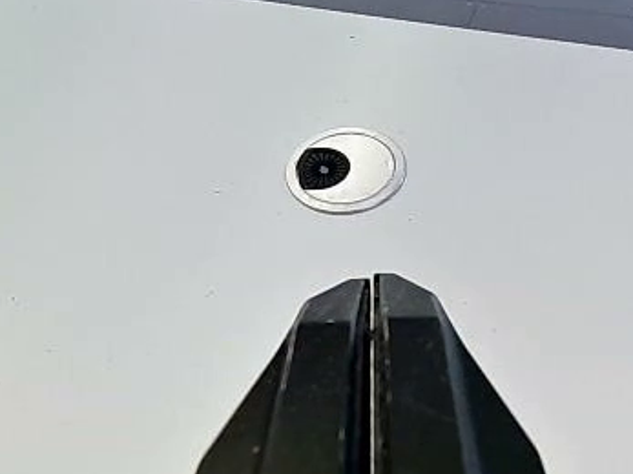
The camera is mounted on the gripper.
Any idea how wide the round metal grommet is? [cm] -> 5.9 centimeters
